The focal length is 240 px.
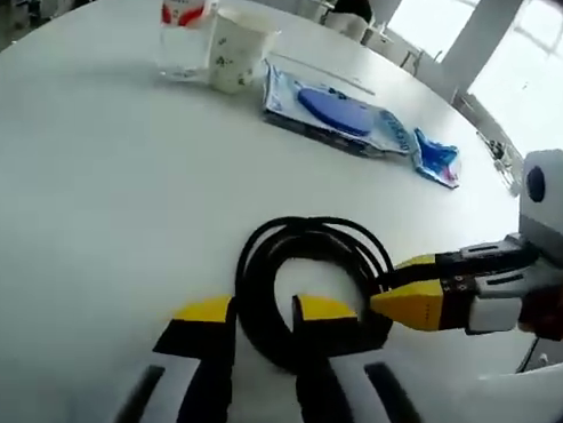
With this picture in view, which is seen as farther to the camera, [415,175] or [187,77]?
[415,175]

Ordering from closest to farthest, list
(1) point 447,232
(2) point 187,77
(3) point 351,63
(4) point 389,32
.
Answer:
(2) point 187,77, (1) point 447,232, (3) point 351,63, (4) point 389,32

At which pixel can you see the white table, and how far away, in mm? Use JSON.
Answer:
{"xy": [63, 216], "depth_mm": 104}

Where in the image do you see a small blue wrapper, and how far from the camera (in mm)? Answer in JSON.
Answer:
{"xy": [437, 159], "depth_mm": 339}

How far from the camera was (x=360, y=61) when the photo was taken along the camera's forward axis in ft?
1.863

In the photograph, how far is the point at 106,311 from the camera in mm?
94

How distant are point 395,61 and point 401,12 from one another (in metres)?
1.256

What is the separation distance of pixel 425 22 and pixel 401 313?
13.349 feet

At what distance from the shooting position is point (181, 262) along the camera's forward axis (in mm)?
127

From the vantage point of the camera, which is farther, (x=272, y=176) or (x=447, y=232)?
(x=447, y=232)

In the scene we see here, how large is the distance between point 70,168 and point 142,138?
0.207 feet

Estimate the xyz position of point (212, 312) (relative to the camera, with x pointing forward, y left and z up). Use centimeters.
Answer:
(9.0, 2.7, -4.2)

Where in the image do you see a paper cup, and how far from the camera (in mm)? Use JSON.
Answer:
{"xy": [236, 50], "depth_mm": 186}

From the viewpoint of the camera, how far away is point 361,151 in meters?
0.259

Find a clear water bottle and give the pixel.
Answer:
[188, 16]

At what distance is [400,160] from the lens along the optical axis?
29.8 cm

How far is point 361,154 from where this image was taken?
0.858 feet

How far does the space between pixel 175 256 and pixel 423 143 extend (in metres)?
0.358

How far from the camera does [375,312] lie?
0.152m

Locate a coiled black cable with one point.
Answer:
[308, 285]

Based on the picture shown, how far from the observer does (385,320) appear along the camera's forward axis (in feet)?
0.489

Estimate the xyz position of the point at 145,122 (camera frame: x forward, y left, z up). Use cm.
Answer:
(16.8, 11.3, 7.2)
